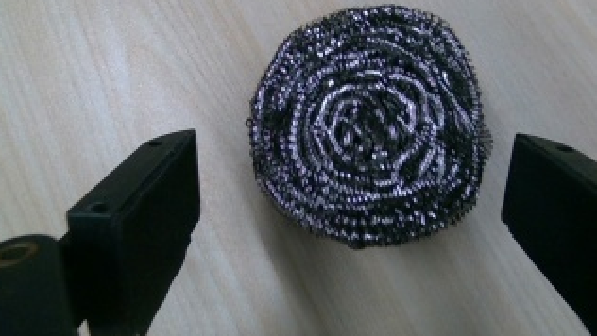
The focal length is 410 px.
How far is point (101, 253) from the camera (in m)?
0.061
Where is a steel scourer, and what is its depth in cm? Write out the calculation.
Pixel: (369, 121)
Endpoints: (340, 12), (393, 244)
Span in pixels = √((393 − 340)² + (244 − 12)²) = 238 px
Physical span ≈ 5.5 cm
Depth = focal length × physical span / span in pixels = 410 × 5.5 / 238 = 9.5 cm
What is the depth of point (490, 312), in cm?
12.1
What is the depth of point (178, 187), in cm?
8.1
